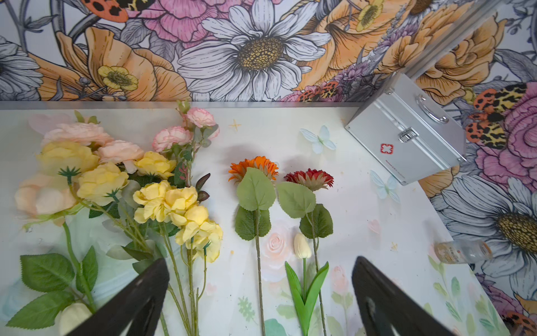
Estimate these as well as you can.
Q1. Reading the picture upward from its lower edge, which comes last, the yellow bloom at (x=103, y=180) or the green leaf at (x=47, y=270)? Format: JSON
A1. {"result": "the yellow bloom"}

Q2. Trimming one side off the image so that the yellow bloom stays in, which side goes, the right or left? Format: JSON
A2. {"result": "right"}

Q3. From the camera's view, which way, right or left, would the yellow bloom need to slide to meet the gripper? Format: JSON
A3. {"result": "right"}

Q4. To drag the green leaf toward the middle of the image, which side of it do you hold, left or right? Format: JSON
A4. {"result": "right"}

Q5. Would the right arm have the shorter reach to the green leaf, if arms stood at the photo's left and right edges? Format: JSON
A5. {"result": "no"}

